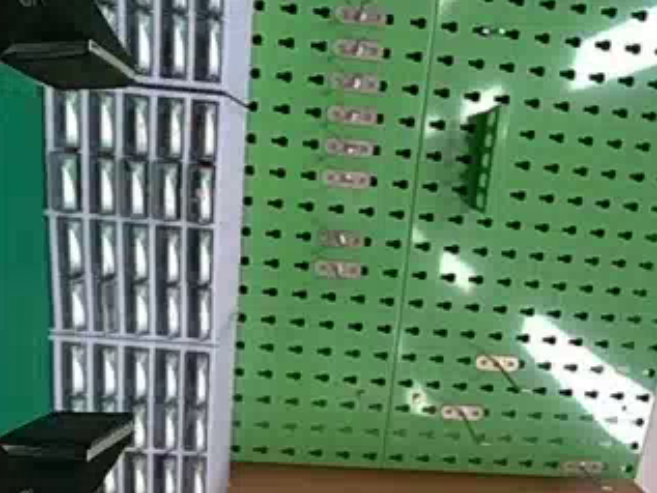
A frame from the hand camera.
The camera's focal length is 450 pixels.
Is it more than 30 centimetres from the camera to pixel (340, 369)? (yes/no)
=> Yes
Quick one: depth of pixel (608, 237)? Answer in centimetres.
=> It's 74 centimetres away.
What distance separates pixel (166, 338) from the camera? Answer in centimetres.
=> The depth is 62 centimetres.
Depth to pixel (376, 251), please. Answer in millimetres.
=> I'd say 749 millimetres.
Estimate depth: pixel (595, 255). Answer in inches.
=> Roughly 29 inches.
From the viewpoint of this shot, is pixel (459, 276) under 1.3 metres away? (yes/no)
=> Yes
